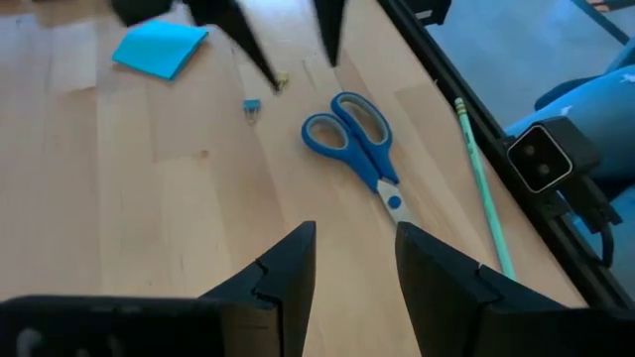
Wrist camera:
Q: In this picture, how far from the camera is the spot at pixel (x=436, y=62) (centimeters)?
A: 34.5 cm
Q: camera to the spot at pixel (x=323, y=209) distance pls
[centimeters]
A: 26.5 cm
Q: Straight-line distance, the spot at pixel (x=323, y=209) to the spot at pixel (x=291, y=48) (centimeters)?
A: 19.6 cm
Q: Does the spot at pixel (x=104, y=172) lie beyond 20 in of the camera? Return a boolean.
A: False
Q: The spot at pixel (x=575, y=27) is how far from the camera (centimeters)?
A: 158.0 cm
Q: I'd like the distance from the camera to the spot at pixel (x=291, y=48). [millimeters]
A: 354 mm
